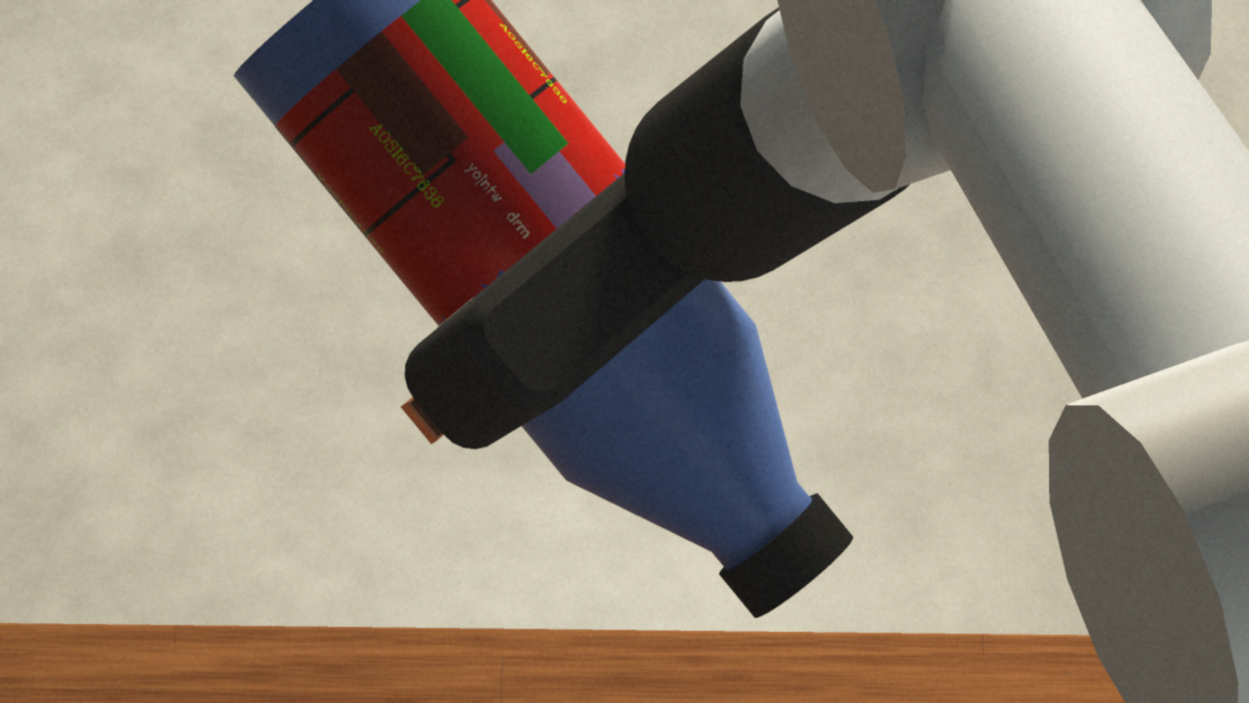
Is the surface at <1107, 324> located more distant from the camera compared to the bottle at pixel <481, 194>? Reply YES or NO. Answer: NO
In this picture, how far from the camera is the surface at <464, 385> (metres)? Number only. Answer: 0.761
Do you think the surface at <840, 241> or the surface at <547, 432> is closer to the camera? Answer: surface at <547, 432>
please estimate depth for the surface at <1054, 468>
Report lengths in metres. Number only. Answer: 0.512
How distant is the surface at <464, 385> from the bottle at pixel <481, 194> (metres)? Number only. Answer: 0.085
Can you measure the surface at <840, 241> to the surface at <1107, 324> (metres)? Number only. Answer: 1.794
